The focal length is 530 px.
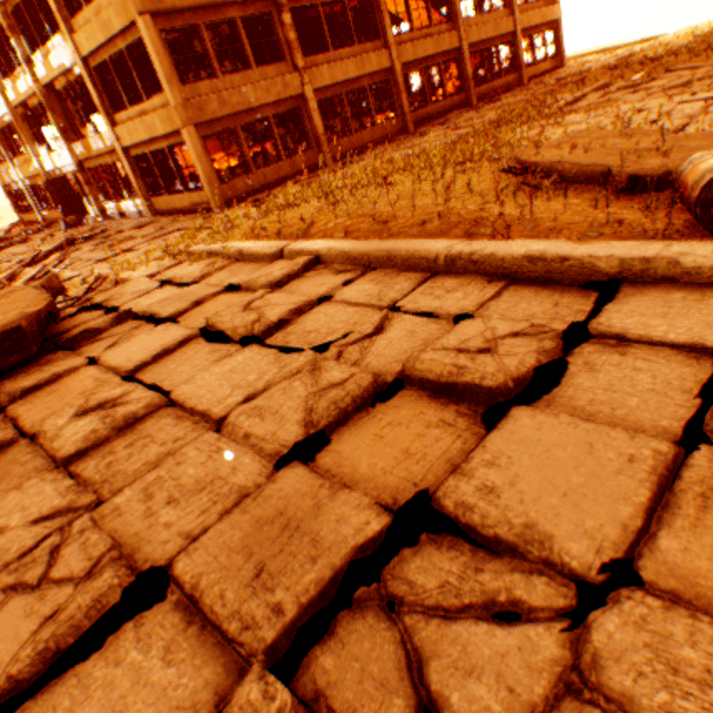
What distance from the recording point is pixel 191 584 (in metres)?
2.34

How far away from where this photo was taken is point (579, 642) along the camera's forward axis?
1.66m

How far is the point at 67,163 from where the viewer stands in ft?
80.1

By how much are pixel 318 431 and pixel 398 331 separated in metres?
1.20

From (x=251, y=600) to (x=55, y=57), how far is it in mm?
23851

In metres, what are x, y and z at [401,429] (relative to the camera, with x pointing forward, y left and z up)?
(2.93, -0.25, -0.40)

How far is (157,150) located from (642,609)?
20.1m

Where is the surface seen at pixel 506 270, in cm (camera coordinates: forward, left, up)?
(432, -124, 72)

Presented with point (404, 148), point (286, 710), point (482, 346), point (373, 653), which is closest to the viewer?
point (286, 710)

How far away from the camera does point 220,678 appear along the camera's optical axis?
6.47ft

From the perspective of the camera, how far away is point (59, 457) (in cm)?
371

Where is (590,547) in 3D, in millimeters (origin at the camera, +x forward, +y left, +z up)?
(1909, -850, -687)

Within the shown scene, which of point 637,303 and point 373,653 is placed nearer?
point 373,653

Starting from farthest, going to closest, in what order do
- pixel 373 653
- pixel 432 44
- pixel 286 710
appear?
1. pixel 432 44
2. pixel 373 653
3. pixel 286 710

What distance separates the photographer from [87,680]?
2.14 meters

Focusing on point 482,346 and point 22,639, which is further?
point 482,346

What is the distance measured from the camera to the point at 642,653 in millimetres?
1529

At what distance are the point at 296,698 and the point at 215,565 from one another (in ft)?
2.58

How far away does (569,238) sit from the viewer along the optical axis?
4.92m

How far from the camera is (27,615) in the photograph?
2418 millimetres

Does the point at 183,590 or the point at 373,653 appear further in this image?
the point at 183,590

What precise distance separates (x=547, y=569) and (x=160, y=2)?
18.3m

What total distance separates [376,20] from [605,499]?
2332 cm
